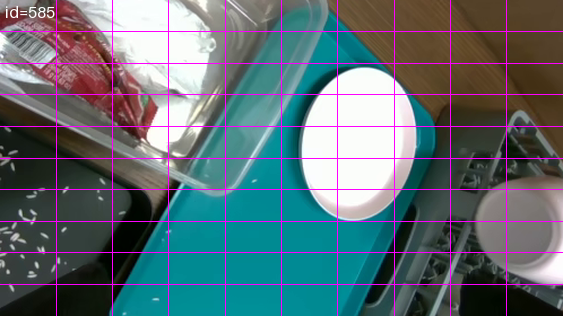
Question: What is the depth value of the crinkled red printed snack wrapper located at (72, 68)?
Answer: Approximately 26.2 cm

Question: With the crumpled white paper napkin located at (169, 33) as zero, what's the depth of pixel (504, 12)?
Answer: Approximately 21.0 cm

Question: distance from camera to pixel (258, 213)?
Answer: Approximately 40.5 cm

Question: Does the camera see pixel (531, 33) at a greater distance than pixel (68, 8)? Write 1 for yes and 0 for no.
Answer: 1

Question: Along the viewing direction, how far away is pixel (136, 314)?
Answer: Approximately 35.2 cm

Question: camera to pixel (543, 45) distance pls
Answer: Approximately 53.3 cm

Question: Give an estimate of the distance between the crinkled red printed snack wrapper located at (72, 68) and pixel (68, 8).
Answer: Approximately 4.0 cm

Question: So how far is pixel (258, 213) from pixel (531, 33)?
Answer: Approximately 47.4 cm

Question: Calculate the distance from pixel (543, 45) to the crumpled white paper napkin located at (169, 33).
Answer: Approximately 53.8 cm

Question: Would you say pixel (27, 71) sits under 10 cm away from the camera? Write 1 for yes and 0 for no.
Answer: 0

